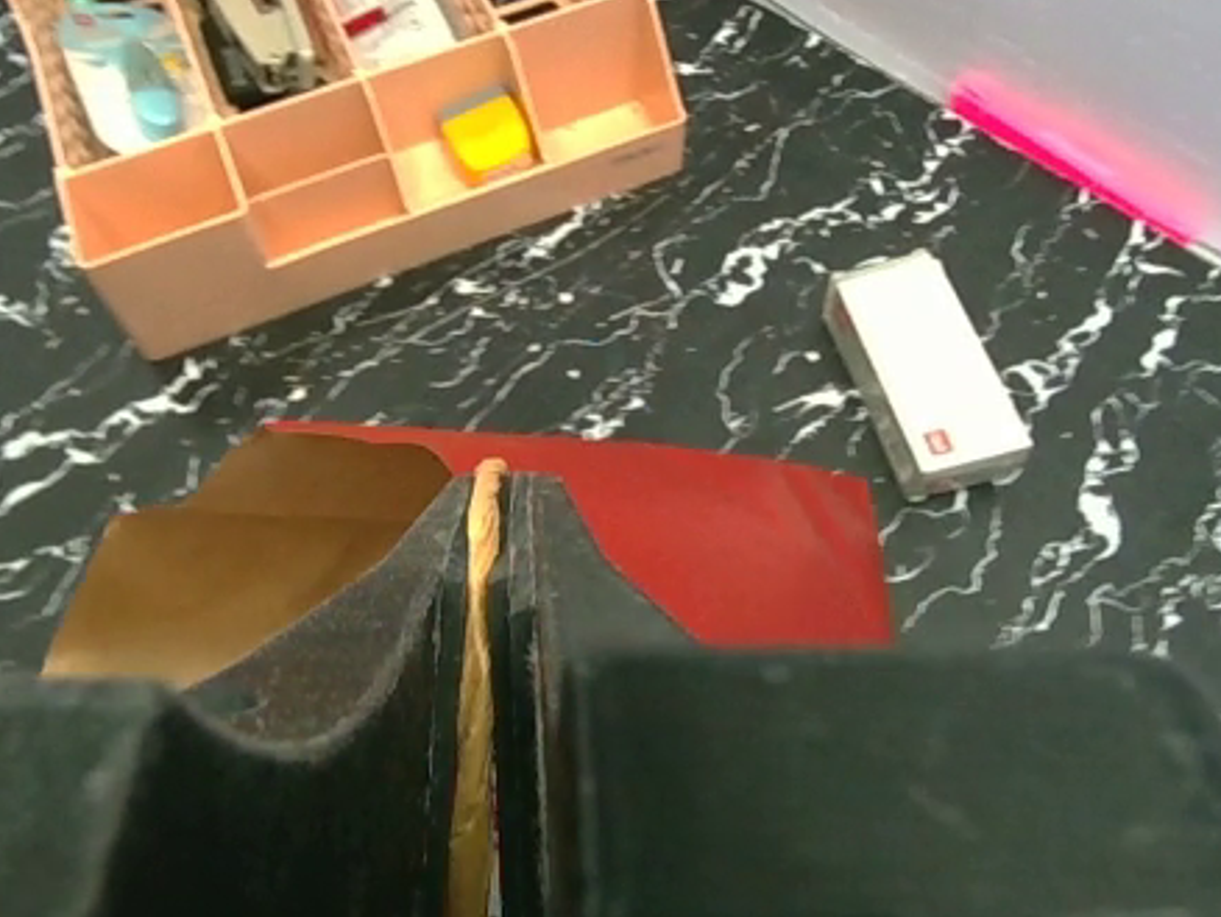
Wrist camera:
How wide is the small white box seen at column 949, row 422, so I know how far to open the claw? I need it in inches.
The small white box seen at column 949, row 422: about 2.4 in.

